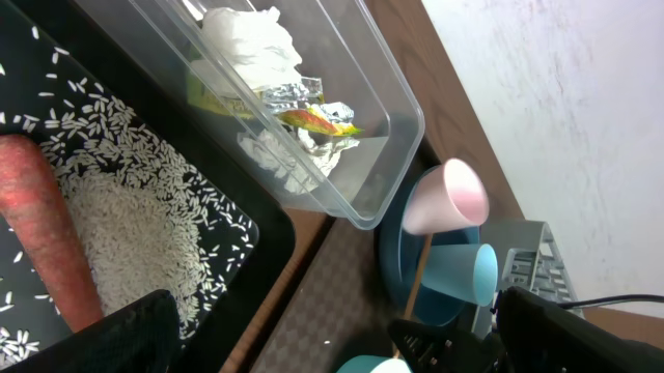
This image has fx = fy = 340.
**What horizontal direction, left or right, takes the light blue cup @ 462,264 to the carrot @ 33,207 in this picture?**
left

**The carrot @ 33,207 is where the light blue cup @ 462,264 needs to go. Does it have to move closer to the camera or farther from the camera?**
closer

